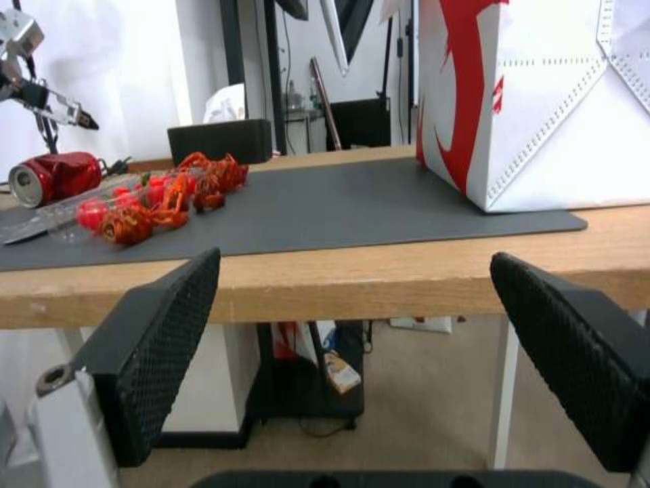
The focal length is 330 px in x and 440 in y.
the tabletop located at x=378, y=277 depth value (inches) ... 9
distance camera to the spot at pixel x=503, y=61 (inches) ... 10
the spot at pixel x=470, y=463 depth (from camera) (inches) ... 40
the tabletop located at x=378, y=277 / the spot at pixel x=199, y=71 distance (inches) ... 35
farthest of the spot at pixel x=365, y=421 and the spot at pixel x=516, y=27 ... spot at pixel x=365, y=421
the spot at pixel x=101, y=240 depth from viewpoint (inches) ... 14
